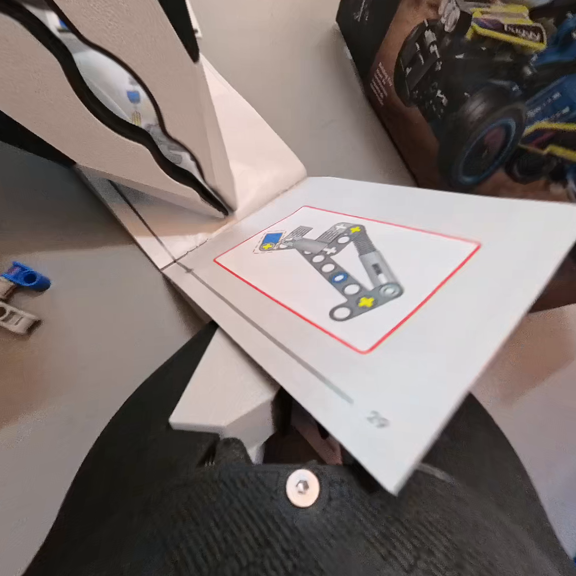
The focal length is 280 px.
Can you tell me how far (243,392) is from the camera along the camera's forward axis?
0.07 meters

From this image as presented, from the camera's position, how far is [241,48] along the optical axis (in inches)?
7.84

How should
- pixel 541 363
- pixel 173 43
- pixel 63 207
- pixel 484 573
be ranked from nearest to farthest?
1. pixel 484 573
2. pixel 173 43
3. pixel 63 207
4. pixel 541 363

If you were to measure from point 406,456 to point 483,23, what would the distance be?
7.25 inches

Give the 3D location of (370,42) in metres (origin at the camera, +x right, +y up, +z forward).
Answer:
(0.056, 0.165, 0.189)

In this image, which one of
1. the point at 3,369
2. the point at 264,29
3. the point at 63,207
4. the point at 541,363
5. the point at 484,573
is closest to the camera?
the point at 484,573

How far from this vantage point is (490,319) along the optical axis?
61 mm

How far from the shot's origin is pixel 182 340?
13.7cm

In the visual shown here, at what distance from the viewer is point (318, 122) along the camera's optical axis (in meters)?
0.19

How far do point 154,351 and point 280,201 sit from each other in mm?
101

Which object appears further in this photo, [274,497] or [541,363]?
[541,363]

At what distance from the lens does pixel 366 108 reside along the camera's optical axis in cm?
20.7

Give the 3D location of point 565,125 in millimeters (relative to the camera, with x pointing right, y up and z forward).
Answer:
(115, 67, 111)

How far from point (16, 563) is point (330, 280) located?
15.1 cm

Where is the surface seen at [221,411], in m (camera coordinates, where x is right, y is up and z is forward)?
(-0.016, -0.029, 0.067)

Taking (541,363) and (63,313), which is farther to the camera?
(541,363)

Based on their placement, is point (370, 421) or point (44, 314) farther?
point (44, 314)

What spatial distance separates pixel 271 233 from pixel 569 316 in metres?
0.22

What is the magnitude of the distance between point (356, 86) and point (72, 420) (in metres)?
0.27

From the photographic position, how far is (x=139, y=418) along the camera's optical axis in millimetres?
66

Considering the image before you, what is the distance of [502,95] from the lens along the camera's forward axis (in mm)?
128

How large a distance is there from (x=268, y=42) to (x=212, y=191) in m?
0.15

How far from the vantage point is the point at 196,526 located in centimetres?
4.5
